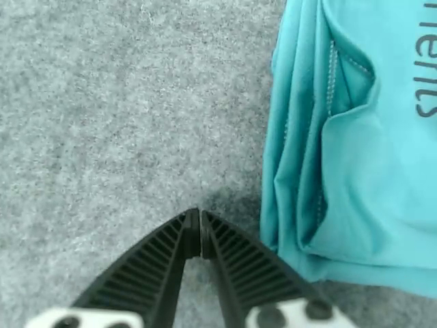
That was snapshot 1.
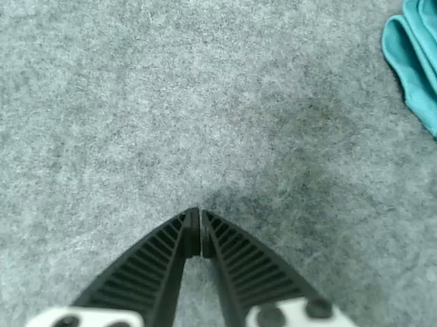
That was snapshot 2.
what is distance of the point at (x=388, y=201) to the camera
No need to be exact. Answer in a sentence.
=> It's 17 cm away.
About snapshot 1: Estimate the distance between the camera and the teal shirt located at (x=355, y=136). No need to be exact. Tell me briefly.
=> Around 13 cm.
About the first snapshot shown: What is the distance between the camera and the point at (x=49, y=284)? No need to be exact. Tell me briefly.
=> 15 cm from the camera.
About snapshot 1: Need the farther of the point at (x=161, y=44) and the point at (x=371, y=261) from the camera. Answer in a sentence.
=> The point at (x=161, y=44) lies farther out.
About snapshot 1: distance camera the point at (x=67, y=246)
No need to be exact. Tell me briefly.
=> Looks like 15 cm.
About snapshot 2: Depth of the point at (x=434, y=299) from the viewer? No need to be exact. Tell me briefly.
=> Approximately 17 cm.
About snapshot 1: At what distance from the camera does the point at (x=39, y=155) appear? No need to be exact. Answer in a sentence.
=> The camera is 15 cm from the point at (x=39, y=155).
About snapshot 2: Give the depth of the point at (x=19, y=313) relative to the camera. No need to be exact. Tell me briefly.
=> 16 cm, roughly.
